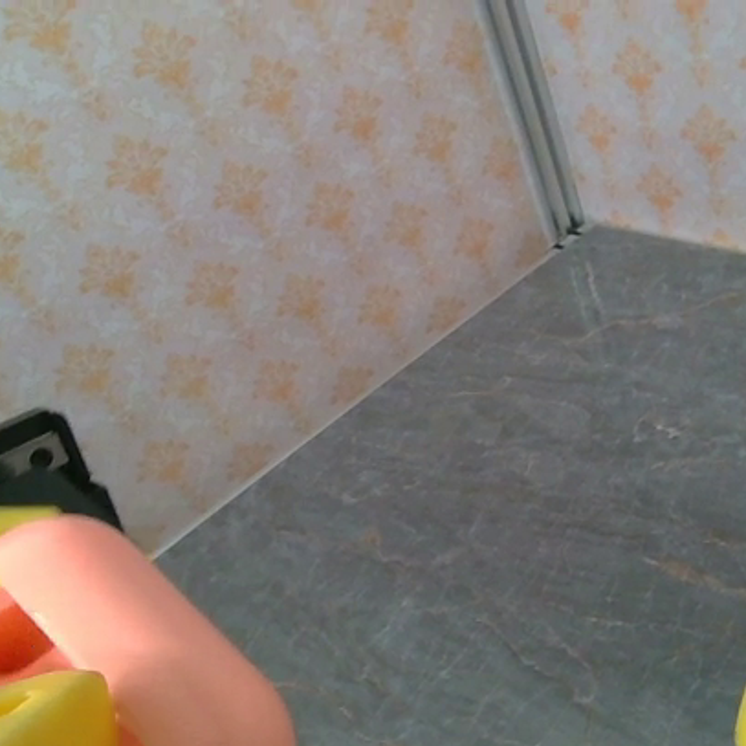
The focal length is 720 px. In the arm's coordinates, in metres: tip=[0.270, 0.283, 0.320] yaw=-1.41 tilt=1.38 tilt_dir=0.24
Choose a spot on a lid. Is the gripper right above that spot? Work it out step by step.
Lid: pixel (132, 680)
Where the gripper would land: below the image
Offset right in the image ≈ -0.040 m
Offset up in the image ≈ 0.005 m
Image right, in the arm's axes = (cos(yaw), sin(yaw)) = (cos(-1.41), sin(-1.41)) = (0.160, -0.987)
Image up, in the arm's axes = (-sin(yaw), cos(yaw)) = (0.987, 0.160)
Move = offset right × image right + offset up × image up = -0.040 × (0.160, -0.987) + 0.005 × (0.987, 0.160) = (-0.001, 0.040) m
Goal = tip + move = (0.270, 0.283) + (-0.001, 0.040) = (0.269, 0.323) m
Distance to move = √((-0.001)² + 0.040²) = 0.040 m
Lined up (within 0.02 m)? 0.040 ≥ 0.02, so no
